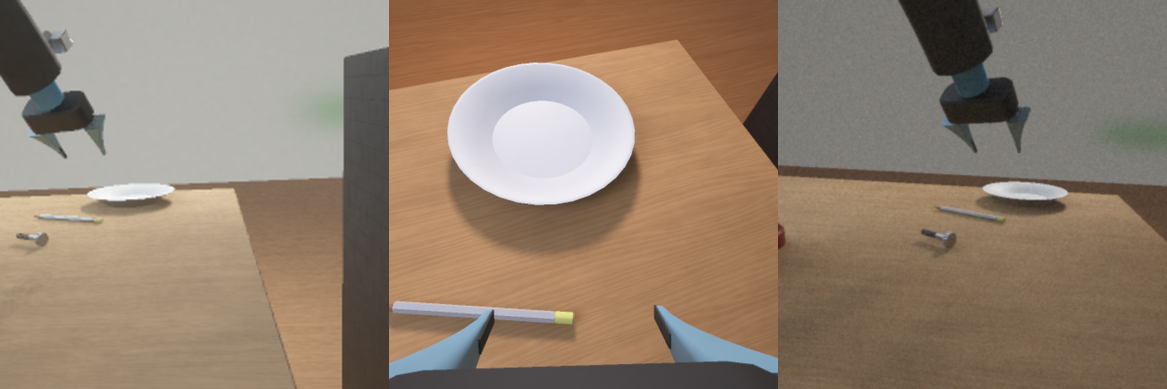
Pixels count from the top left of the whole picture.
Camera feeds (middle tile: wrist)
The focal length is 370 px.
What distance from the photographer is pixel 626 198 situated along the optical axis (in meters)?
0.309

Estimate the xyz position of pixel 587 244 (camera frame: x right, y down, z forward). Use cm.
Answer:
(0.3, 3.8, 28.4)

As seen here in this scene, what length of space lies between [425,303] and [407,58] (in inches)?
55.72

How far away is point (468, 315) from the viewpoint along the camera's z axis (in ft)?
0.798

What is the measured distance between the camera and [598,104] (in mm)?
346

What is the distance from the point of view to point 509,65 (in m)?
1.425

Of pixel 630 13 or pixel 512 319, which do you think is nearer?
pixel 512 319

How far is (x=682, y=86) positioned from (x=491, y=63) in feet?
3.942

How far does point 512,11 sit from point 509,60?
0.329m

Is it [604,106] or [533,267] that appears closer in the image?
[533,267]

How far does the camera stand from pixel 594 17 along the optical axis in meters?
1.636

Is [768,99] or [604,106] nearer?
[604,106]

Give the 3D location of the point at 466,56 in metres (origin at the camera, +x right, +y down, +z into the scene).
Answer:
(-0.462, -0.547, 1.429)

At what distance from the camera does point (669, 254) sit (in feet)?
0.939

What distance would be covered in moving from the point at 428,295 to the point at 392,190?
3.74 inches

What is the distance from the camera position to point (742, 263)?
0.946ft

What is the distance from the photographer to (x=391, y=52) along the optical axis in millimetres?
1404
